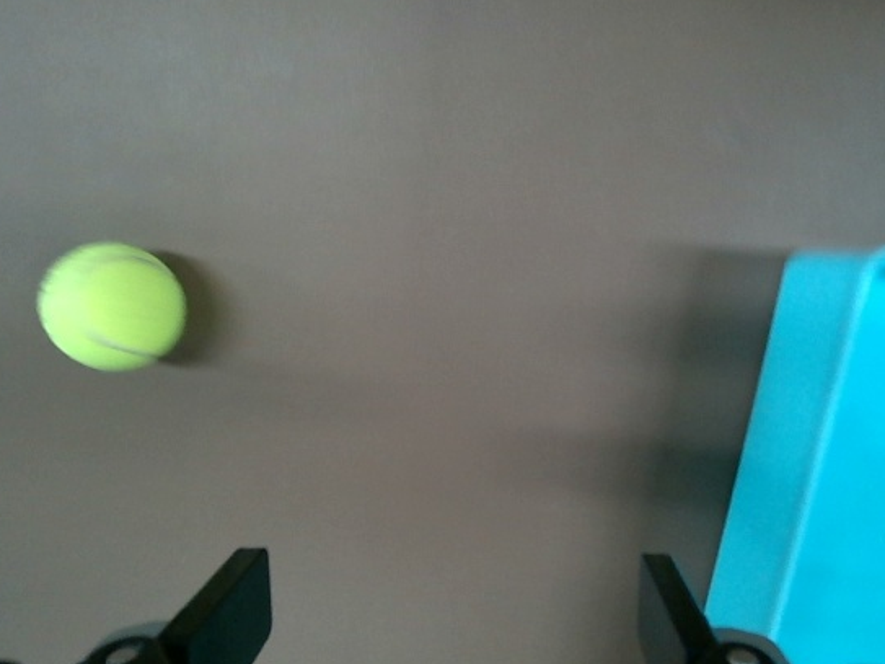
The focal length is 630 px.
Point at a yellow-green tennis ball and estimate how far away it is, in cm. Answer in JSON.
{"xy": [111, 302], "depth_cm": 32.3}
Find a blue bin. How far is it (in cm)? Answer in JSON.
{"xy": [867, 553], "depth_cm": 40.9}
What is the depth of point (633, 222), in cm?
36.0
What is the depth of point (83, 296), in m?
0.317
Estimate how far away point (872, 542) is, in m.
0.407
